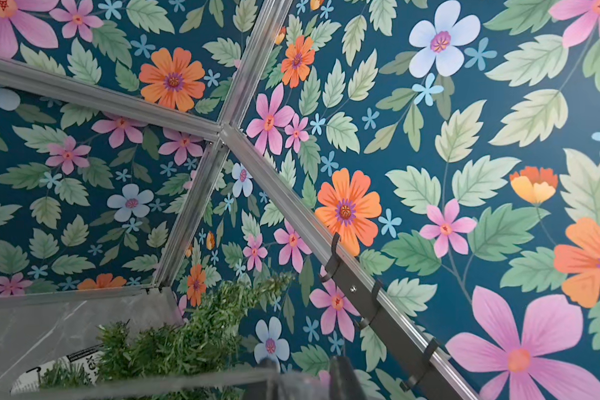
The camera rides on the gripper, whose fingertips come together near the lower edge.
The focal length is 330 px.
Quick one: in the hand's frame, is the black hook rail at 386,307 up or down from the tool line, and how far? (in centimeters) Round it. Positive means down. 21
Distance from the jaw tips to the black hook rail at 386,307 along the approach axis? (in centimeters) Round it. 24
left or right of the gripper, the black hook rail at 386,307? right
